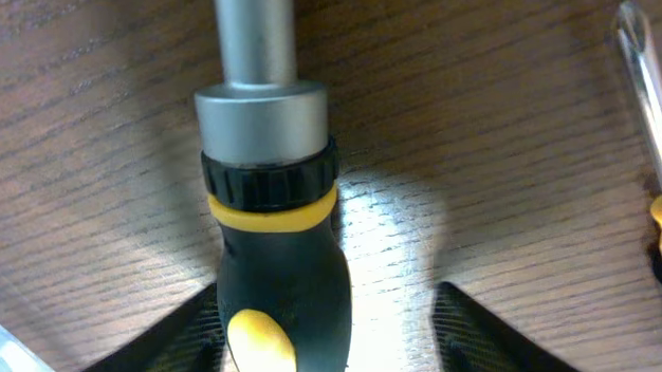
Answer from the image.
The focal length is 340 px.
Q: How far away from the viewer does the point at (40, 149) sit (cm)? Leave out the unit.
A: 7.4
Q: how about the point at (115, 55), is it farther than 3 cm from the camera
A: yes
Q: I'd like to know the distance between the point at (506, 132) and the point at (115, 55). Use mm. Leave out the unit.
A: 81
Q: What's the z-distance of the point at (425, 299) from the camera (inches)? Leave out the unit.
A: 4.0
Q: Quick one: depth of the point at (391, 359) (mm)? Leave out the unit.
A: 118
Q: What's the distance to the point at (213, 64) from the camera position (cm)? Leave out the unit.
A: 6.6
